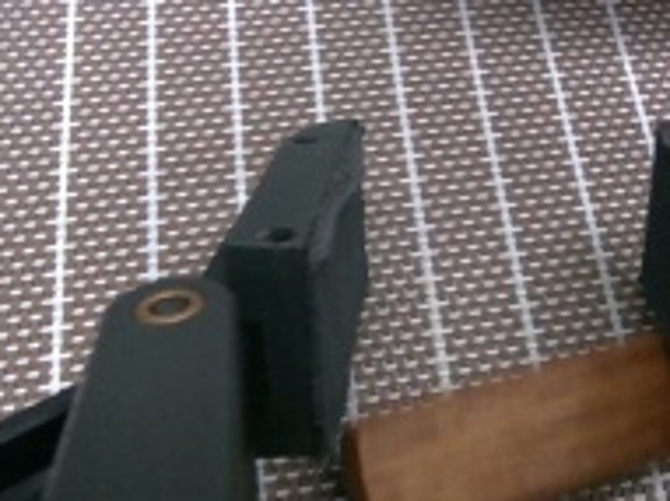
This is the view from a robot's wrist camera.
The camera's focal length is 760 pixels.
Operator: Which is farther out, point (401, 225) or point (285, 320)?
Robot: Point (401, 225)
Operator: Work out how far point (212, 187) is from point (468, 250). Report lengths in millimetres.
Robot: 39 mm
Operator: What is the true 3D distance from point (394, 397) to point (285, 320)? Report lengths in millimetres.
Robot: 36 mm
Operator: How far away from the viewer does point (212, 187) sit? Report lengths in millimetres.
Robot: 117 mm
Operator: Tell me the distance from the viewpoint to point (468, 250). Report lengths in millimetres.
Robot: 110 mm
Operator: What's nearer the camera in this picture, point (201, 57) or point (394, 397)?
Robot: Point (394, 397)
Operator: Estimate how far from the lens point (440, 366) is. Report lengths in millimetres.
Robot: 105 mm
